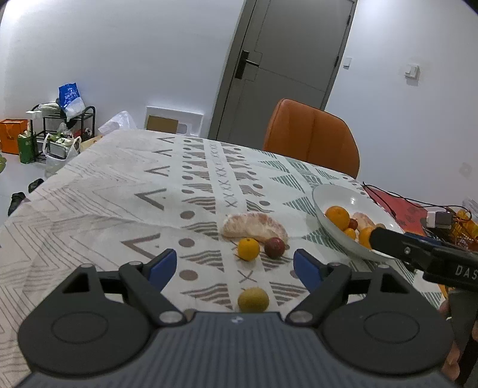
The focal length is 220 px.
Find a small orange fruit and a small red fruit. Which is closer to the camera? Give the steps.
Small orange fruit: pixel (337, 214), depth ≈ 31.8 cm
Small red fruit: pixel (274, 247), depth ≈ 25.1 cm
Compare the depths: 25.1 < 31.8
Closer to the camera: small red fruit
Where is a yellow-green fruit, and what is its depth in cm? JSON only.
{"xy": [253, 299], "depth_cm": 18.1}
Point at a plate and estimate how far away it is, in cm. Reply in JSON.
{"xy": [326, 195], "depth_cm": 38.9}
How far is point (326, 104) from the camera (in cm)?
167.0
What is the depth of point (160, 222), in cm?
25.5
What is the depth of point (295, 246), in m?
0.285
